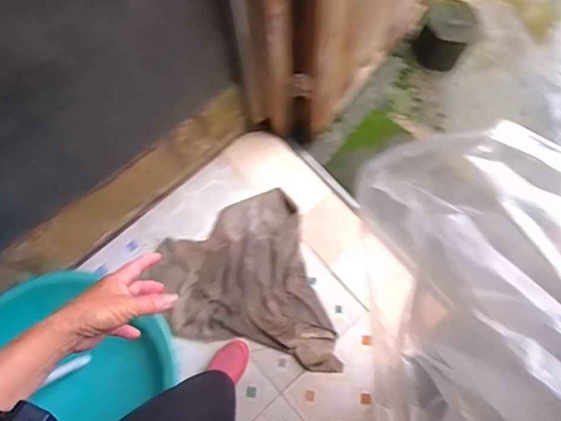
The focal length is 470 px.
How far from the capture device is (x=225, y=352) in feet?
3.82

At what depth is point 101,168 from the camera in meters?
1.04

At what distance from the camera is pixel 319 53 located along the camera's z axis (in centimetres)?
103.3

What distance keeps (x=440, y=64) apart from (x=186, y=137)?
3.200 ft

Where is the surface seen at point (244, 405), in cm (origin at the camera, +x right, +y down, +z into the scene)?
(-8.9, 48.1, 116.6)

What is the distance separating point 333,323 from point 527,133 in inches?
31.96

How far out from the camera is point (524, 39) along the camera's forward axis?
5.336 feet

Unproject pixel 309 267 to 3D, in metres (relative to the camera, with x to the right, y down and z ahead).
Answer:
(0.079, 0.151, 1.240)

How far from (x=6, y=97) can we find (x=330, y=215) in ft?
2.71

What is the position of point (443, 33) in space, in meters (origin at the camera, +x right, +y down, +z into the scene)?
(0.548, -0.597, 1.546)

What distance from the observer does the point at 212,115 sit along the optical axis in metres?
1.18

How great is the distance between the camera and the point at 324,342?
118.4 cm

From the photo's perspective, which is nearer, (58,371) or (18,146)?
(18,146)

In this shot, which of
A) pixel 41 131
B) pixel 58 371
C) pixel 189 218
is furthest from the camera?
pixel 189 218

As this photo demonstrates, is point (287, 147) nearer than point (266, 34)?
No

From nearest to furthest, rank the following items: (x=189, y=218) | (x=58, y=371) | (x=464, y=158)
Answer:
(x=464, y=158)
(x=58, y=371)
(x=189, y=218)

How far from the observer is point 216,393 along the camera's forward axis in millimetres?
729

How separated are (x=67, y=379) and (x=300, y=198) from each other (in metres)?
0.74

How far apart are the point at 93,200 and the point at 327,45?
2.090 ft

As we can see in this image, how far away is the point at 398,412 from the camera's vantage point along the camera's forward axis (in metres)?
0.72

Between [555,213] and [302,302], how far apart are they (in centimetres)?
80.7

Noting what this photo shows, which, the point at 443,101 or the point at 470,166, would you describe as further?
the point at 443,101

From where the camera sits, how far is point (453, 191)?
1.723 feet
